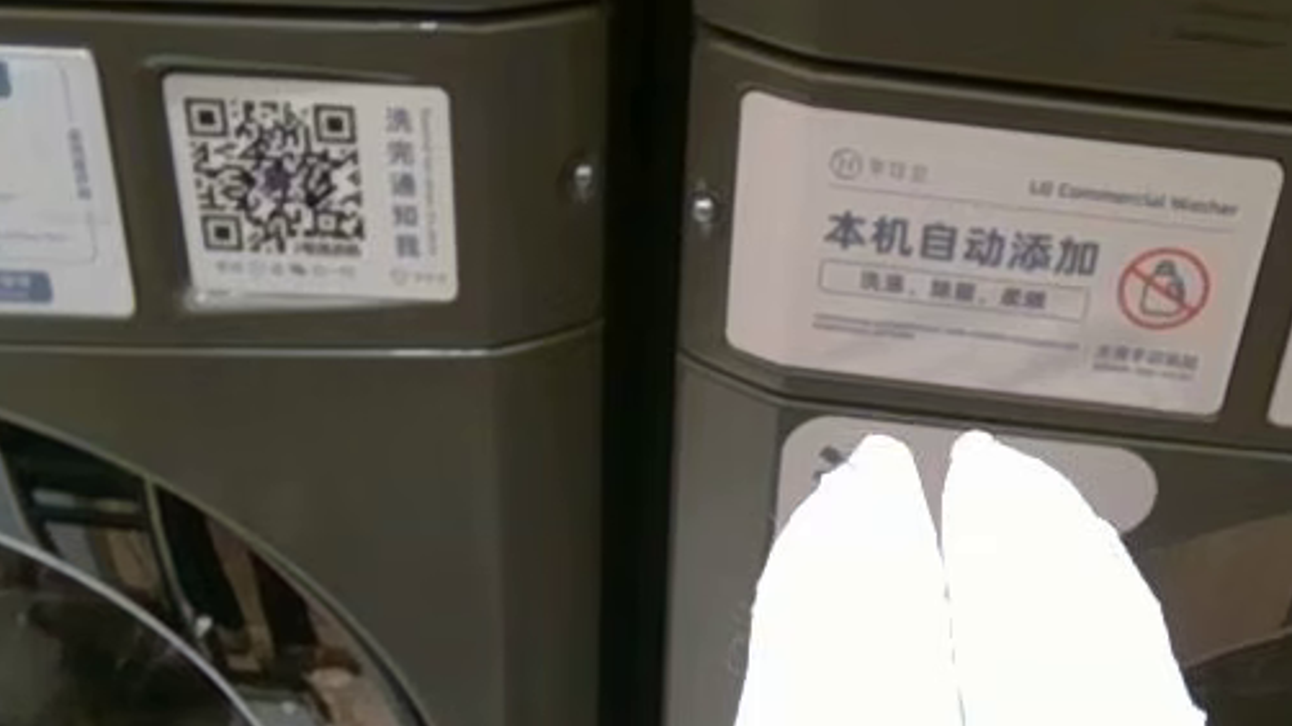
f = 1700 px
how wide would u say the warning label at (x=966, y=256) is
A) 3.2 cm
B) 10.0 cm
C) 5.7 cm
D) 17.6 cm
B
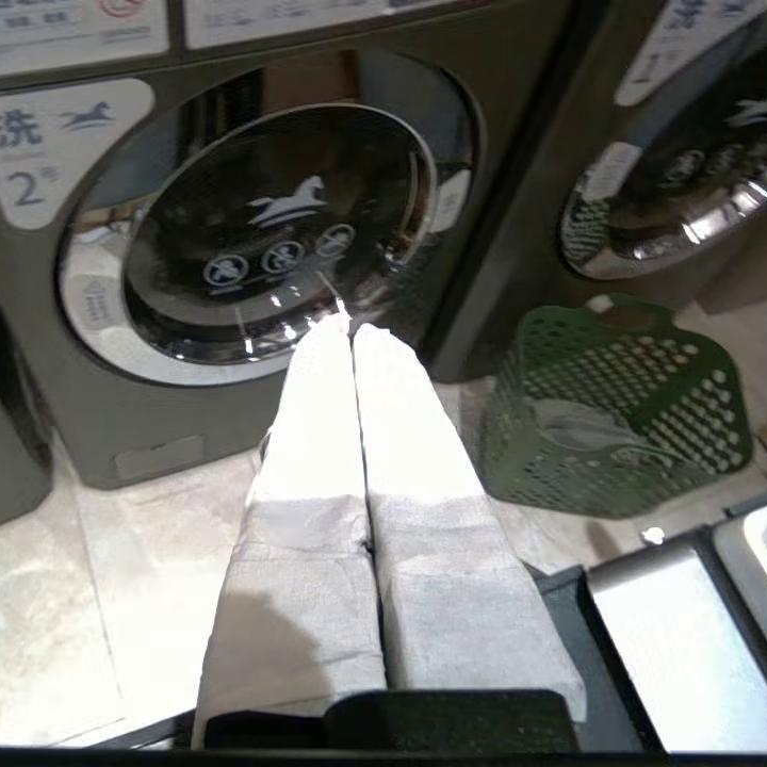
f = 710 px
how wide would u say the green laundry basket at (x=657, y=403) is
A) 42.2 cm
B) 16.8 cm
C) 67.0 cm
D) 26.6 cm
A
